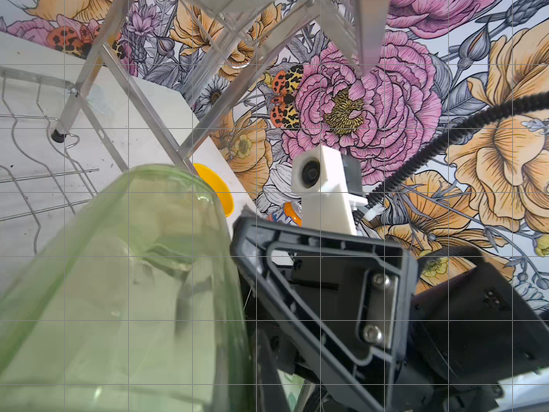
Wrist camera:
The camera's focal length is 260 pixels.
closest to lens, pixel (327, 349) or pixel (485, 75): Pixel (327, 349).
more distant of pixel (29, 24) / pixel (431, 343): Pixel (29, 24).
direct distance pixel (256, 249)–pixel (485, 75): 669 mm.
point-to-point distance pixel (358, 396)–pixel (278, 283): 48 mm.
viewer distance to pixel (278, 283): 100 mm.
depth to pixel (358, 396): 102 mm.
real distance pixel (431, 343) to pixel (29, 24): 680 mm.
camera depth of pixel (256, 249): 99 mm.
